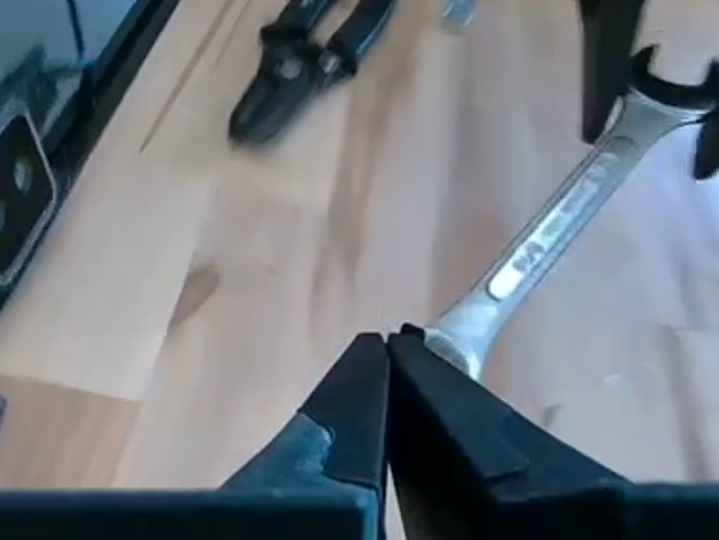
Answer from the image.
I'm trying to figure out how much farther back the point at (447,245) is than the point at (636,93). Any idea? Tell me briefly. -> 2.7 inches.
I'd like to know the distance between the point at (303,268) and the point at (447,245). Tell me briefly. -> About 2.4 inches, straight-line.
What's the z-distance of the point at (273,313) from the camera? Tell me briefly. -> Approximately 8.3 inches.
